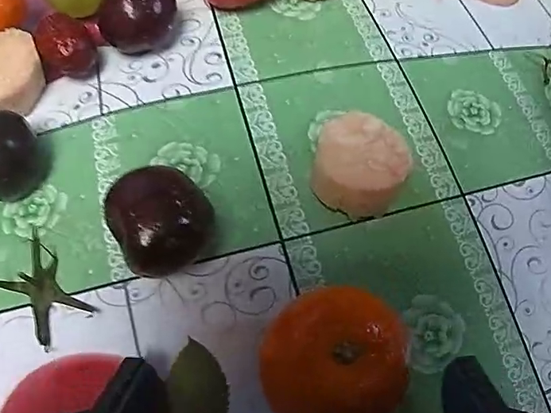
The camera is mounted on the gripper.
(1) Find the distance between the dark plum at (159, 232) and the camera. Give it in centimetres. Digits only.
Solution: 11.5
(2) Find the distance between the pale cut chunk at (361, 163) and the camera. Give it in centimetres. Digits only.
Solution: 13.6
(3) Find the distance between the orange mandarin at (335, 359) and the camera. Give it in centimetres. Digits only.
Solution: 10.7
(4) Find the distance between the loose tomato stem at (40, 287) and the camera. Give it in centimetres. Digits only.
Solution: 12.7
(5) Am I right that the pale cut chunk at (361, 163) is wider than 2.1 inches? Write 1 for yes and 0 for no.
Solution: 0
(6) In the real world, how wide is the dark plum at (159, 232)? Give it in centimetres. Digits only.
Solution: 2.5
